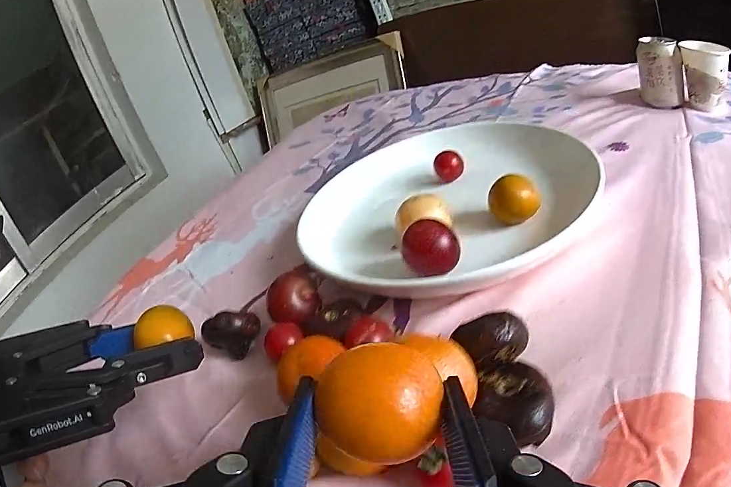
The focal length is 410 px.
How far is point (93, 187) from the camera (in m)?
1.197
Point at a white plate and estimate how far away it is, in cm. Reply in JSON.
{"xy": [346, 235], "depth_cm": 35.9}
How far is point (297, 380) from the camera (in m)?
0.206
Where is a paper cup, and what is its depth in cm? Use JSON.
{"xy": [701, 64], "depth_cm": 32.7}
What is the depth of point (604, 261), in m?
0.246
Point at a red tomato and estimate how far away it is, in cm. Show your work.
Position in the image: (273, 337)
Edge pixels: (265, 352), (295, 324)
Apparent span = √((295 − 265)² + (352 − 324)²) = 41 px
Real span ≈ 2.7 cm
Distance from the camera = focal length × real span / apparent span = 410 × 2.7 / 41 = 27.0 cm
